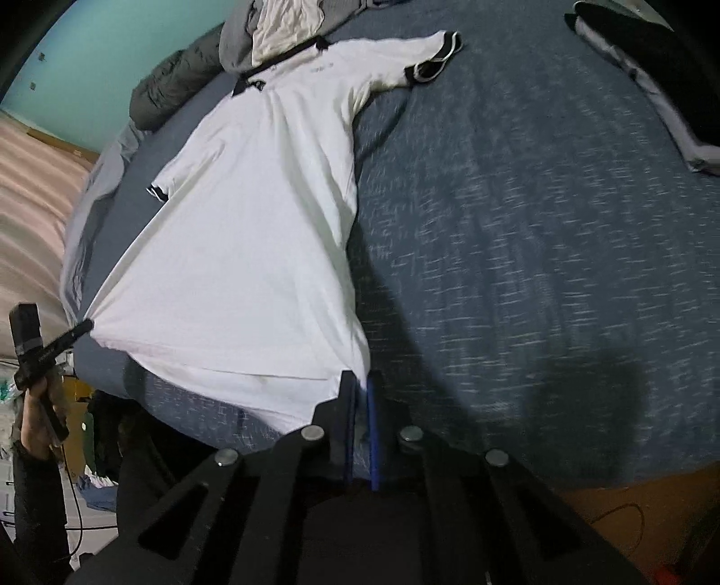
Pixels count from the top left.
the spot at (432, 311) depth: 17 centimetres
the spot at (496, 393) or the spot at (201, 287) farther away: The spot at (201, 287)
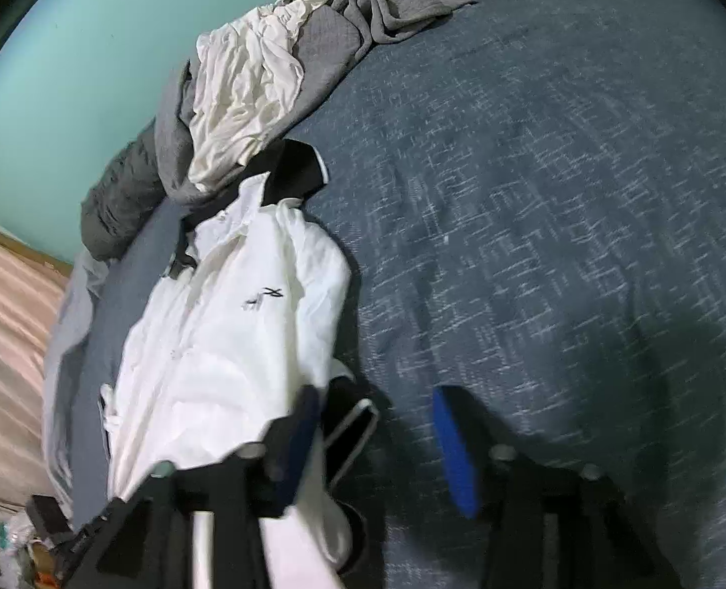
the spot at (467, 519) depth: 9 centimetres
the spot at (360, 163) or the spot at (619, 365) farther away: The spot at (360, 163)
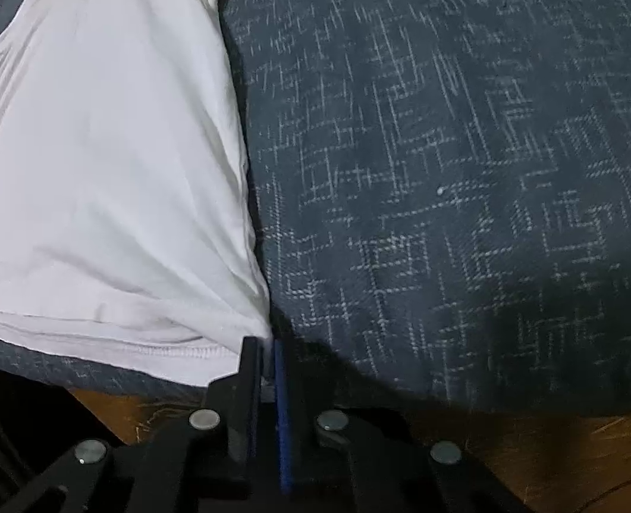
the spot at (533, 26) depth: 12 centimetres
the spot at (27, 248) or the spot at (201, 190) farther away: The spot at (27, 248)
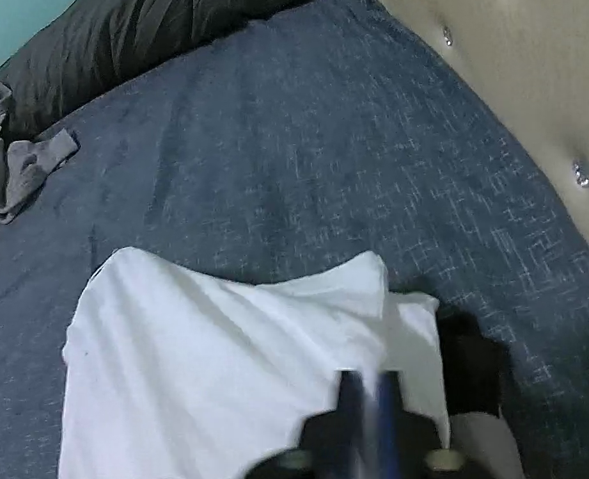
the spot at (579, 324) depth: 17 centimetres
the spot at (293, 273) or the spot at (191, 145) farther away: The spot at (191, 145)
